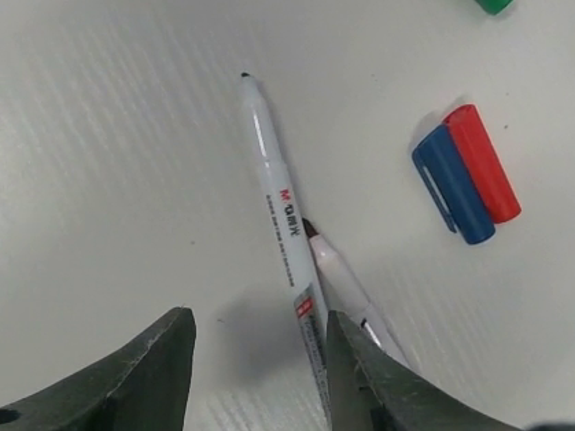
Moving straight along its axis, the tool tip reaches the level of the white pen at 308,304 after 2 centimetres.
To reach the blue cap, the hand has to go right.
Along the gripper's pointing direction, the blue cap lies ahead of the fingertips by 6 centimetres.
